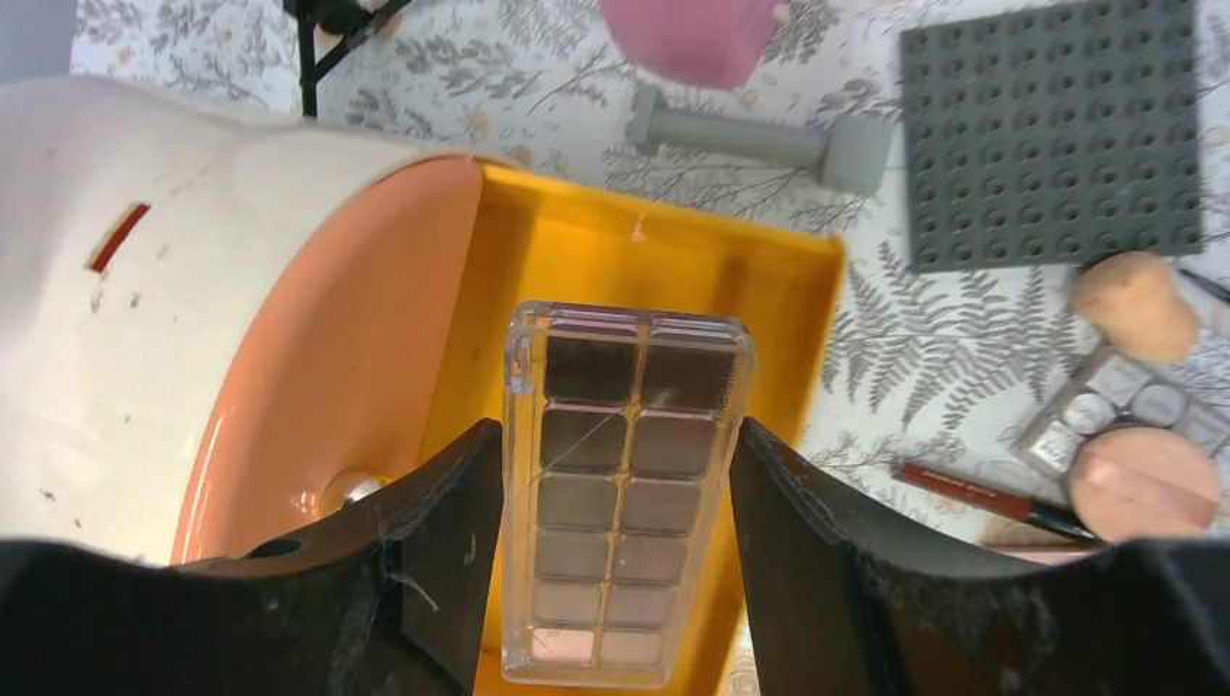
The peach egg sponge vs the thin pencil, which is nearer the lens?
peach egg sponge

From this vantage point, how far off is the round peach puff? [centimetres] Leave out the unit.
28.8

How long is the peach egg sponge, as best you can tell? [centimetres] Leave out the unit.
5.4

